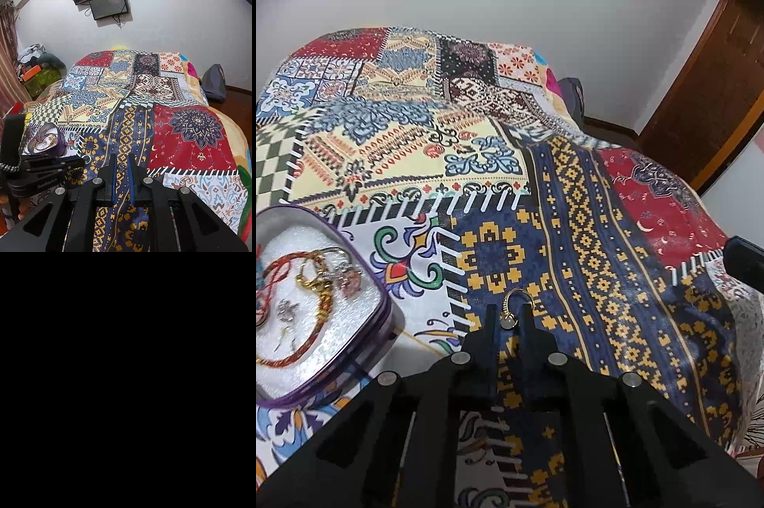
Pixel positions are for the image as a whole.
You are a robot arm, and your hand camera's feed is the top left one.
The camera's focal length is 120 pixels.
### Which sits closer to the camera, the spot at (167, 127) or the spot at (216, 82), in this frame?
The spot at (167, 127).

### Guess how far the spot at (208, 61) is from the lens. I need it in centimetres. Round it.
Around 104 cm.

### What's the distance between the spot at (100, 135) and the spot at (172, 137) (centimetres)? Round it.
Around 14 cm.

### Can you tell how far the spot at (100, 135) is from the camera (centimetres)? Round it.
Around 24 cm.

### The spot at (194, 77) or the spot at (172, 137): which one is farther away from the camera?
The spot at (194, 77).

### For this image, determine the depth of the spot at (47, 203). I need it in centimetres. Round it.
Around 5 cm.

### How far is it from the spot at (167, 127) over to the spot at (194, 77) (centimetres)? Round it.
Around 52 cm.

